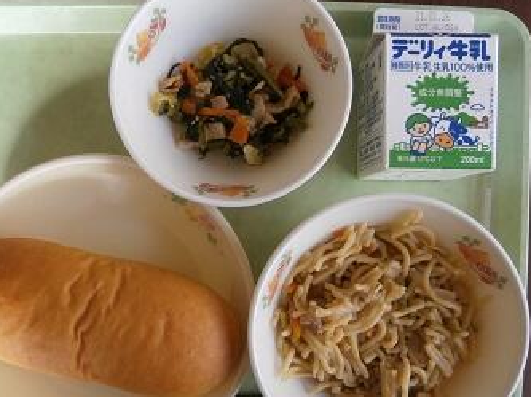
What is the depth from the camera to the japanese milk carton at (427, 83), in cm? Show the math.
Opposite edges: (426, 8), (426, 180)
Actual size parallel to the image plane ≈ 9.8 cm
Size in pixels = 180 - 8 = 172 px
Focal length ≈ 480 px
Distance from the camera = focal length · actual size / size in pixels = 480 · 9.8 / 172 = 27.3 cm
